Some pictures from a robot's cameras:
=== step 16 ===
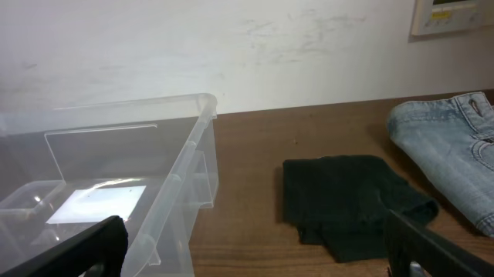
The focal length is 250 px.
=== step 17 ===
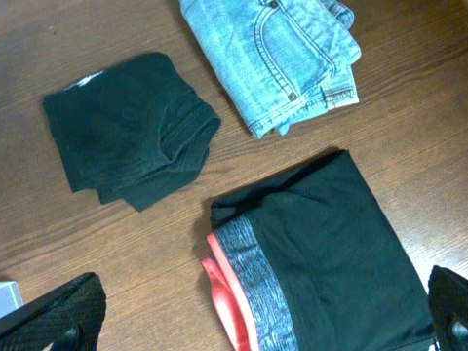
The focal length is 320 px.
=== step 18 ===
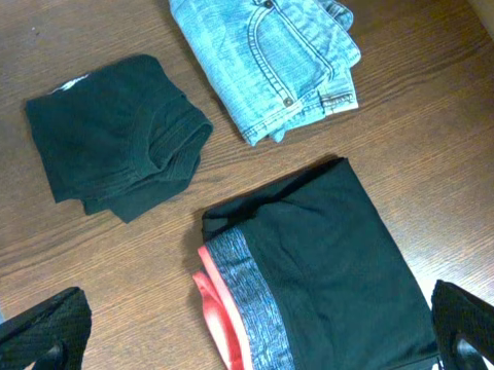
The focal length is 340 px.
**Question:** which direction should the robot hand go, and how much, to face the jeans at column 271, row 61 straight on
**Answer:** right by 23 mm / up by 42 mm

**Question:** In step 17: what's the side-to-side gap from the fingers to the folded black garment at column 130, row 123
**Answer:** left by 134 mm

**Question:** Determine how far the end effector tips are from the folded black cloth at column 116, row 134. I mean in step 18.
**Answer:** about 288 mm

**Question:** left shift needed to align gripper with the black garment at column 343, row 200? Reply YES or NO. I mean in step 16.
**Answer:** NO

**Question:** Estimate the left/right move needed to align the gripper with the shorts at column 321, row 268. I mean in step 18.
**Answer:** right by 73 mm

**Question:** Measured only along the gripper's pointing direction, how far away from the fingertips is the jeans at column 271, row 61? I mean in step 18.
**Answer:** about 297 mm

